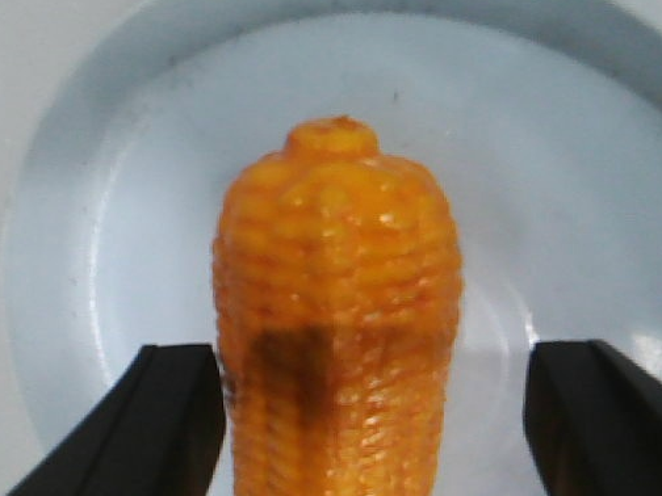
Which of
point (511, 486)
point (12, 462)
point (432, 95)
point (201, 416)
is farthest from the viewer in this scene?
point (12, 462)

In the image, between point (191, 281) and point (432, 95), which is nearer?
point (432, 95)

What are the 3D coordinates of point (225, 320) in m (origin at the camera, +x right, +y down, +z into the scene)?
(-0.019, 0.013, 0.118)

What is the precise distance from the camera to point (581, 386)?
0.097 m

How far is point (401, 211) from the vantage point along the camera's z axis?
10.6 cm

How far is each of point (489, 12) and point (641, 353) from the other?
0.076 meters

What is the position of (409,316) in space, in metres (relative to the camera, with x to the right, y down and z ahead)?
(0.013, 0.012, 0.111)

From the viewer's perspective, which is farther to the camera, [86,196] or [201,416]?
[86,196]

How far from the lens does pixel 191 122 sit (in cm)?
15.0

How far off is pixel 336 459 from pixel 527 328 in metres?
0.052

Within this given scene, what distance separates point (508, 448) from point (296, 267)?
0.256 feet

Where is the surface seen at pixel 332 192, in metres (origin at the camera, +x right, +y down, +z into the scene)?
(0.000, -0.009, 0.104)

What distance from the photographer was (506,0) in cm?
11.9

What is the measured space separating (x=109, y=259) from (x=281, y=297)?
7.6cm

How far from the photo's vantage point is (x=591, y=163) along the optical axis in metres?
0.125

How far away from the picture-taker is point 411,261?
10.8 centimetres

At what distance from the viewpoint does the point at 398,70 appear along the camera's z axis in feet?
0.427

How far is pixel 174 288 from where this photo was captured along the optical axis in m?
0.166

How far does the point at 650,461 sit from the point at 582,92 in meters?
0.070

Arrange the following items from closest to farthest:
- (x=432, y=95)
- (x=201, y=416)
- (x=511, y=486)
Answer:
(x=201, y=416) → (x=432, y=95) → (x=511, y=486)

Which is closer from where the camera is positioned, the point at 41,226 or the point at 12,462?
the point at 41,226

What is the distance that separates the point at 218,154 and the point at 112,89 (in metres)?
0.029

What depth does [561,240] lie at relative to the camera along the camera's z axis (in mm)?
132
